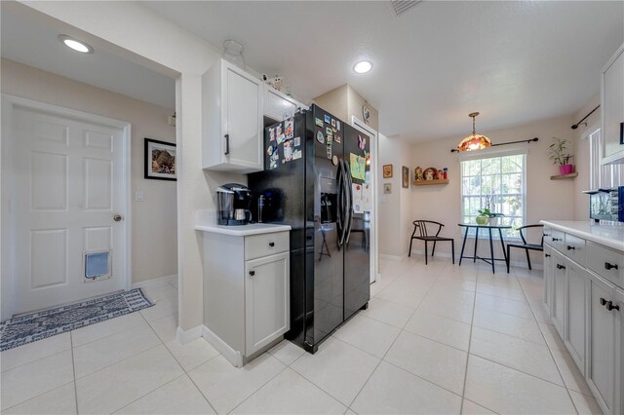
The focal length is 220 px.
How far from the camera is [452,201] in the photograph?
176 inches

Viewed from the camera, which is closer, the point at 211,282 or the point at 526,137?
the point at 211,282

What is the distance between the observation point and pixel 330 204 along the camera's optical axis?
5.90ft

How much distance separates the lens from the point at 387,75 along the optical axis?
2395 millimetres

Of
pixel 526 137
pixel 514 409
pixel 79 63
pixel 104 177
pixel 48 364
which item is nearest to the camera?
pixel 514 409

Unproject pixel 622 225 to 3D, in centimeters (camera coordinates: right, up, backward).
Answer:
(252, -15, -177)

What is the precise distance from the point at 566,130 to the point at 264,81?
469 centimetres

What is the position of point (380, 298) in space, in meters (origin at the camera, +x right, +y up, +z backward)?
(0.80, -1.06, -2.54)

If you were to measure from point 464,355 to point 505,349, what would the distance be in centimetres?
35

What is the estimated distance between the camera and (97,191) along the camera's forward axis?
2.54 m

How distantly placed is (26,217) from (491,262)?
20.0ft

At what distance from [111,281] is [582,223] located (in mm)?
4891

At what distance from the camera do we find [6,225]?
6.58 ft

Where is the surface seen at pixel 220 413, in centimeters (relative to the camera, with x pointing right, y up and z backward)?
(-47, -106, -113)

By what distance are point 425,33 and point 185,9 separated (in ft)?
6.12

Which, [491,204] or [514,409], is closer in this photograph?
[514,409]

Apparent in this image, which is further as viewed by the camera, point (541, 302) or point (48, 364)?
point (541, 302)

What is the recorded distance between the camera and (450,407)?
1.16 meters

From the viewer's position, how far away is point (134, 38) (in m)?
1.51

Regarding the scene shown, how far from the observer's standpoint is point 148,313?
2164mm

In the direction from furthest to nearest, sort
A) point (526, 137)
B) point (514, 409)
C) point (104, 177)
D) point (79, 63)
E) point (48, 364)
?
point (526, 137) → point (104, 177) → point (79, 63) → point (48, 364) → point (514, 409)

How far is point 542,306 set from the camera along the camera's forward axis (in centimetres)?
227

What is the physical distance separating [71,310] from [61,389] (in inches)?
53.0
